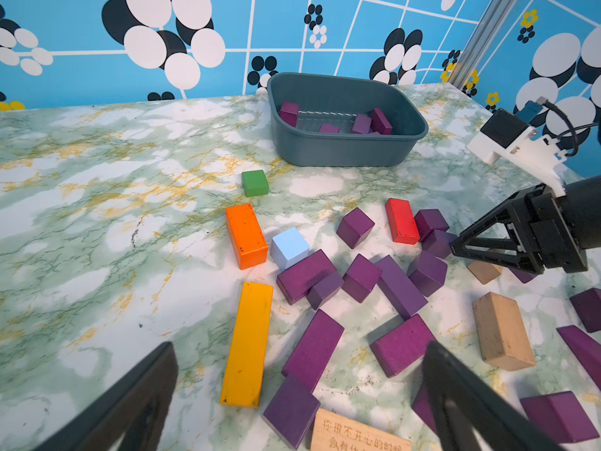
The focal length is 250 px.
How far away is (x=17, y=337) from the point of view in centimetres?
20.0

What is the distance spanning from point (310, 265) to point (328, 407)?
115 mm

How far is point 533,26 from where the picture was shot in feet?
1.880

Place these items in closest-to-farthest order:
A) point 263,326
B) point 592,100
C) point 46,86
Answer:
point 263,326 → point 46,86 → point 592,100

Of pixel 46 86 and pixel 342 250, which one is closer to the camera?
pixel 342 250

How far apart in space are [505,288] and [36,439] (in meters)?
0.458

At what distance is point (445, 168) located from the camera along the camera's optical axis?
0.447 m

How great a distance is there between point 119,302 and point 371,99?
0.477 m

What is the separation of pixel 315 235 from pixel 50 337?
0.259 m

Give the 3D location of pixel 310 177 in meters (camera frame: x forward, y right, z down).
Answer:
(0.374, 0.015, -0.067)

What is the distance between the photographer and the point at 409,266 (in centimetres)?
30.7

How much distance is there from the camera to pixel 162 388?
0.090 m

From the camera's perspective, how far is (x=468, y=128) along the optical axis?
55.5cm

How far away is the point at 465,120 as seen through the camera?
22.85 inches

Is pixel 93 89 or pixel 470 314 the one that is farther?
pixel 93 89

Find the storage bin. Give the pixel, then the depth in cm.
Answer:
(343, 151), 35.8 cm

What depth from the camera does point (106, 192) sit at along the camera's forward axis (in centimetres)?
29.0

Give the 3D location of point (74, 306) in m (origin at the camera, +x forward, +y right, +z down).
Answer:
(0.219, -0.198, 0.066)
